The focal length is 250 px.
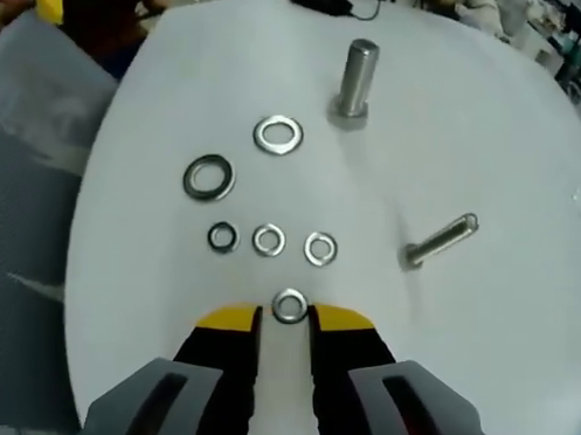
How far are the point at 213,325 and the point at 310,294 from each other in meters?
0.06

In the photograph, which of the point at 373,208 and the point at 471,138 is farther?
the point at 471,138

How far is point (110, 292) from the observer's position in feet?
0.40

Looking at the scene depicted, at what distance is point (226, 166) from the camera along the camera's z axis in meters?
0.16

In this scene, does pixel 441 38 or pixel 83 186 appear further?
pixel 441 38

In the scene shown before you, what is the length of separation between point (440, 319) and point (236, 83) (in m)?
0.24

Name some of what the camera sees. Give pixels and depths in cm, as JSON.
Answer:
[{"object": "large bolt", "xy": [355, 76], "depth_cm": 13.7}, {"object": "small bolt", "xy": [438, 240], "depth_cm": 10.4}]

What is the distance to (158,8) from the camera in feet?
1.81

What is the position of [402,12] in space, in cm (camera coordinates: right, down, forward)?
(22.4, -37.9, 31.1)

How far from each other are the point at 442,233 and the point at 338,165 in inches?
3.35

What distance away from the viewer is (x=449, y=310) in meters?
0.13

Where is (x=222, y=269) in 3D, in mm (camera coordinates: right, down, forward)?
(-38, 30, 134)

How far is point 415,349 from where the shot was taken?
0.12m

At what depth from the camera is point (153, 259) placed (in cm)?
13.4

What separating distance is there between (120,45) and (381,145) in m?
0.71

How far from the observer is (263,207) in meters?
0.15

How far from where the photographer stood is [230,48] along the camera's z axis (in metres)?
0.22

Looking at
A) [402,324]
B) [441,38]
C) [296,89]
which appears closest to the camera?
[402,324]
